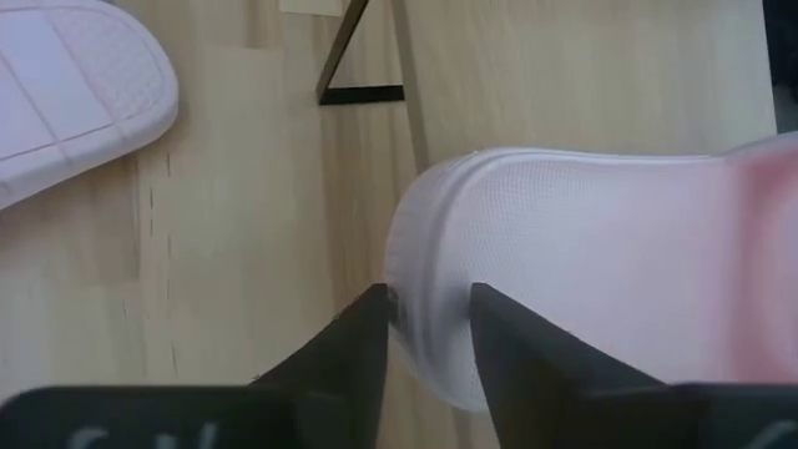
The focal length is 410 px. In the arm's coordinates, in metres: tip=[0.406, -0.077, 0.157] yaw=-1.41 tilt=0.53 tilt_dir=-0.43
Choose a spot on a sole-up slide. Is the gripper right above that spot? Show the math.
Sole-up slide: pixel (87, 74)
Where the gripper would land: (438, 295)
Error right in the picture ≈ -0.129 m
Error up in the picture ≈ 0.099 m
Picture right, in the arm's axes = (cos(yaw), sin(yaw)) = (cos(-1.41), sin(-1.41)) = (0.160, -0.987)
Picture up, in the arm's axes = (-sin(yaw), cos(yaw)) = (0.987, 0.160)
Move = error right × picture right + error up × picture up = -0.129 × (0.160, -0.987) + 0.099 × (0.987, 0.160) = (0.077, 0.143) m
Goal = tip + move = (0.406, -0.077) + (0.077, 0.143) = (0.483, 0.066) m
Length of the move = √(0.077² + 0.143²) = 0.162 m
Lined up (within 0.02 m)? 0.162 ≥ 0.02, so no
